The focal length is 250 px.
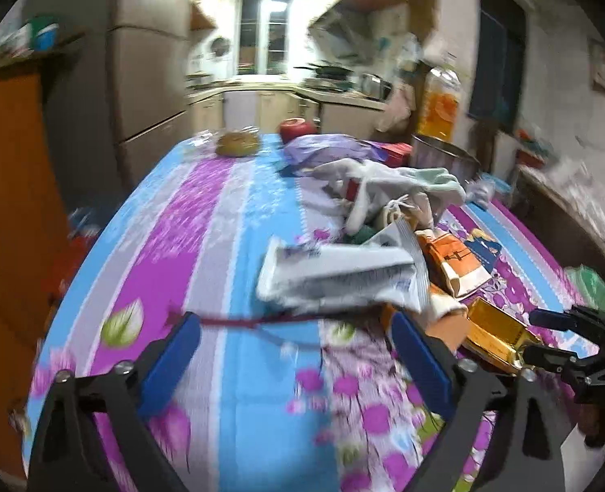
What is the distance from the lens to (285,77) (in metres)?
2.771

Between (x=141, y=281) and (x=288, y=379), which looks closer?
(x=288, y=379)

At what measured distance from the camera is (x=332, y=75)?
5.892 ft

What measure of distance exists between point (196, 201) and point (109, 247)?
13.9 cm

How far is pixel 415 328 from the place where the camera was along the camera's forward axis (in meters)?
0.091

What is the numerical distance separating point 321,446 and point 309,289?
0.118m

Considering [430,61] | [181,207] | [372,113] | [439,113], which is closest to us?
[181,207]

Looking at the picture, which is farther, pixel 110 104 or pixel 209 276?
pixel 110 104

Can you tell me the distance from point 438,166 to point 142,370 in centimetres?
48.7

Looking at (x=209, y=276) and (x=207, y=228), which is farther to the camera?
(x=207, y=228)

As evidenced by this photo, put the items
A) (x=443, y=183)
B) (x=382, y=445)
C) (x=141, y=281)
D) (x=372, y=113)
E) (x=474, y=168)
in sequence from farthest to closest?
(x=372, y=113), (x=474, y=168), (x=443, y=183), (x=141, y=281), (x=382, y=445)

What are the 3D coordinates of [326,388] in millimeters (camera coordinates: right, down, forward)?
(17, 98, 151)

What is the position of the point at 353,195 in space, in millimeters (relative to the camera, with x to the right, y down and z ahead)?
(66, -65, 314)

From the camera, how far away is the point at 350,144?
0.419m

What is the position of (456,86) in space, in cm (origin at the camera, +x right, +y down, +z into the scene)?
(37.0, -38.0, 42.0)

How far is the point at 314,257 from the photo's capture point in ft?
0.634

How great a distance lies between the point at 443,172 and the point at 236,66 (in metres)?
3.383

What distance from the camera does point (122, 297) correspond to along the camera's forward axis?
0.616 feet

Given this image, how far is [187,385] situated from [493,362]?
0.240m

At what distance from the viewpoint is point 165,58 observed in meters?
0.588

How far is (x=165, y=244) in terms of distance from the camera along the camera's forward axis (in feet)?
0.825

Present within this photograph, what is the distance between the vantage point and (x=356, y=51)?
1.694 metres

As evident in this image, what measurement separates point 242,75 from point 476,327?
354.6 cm
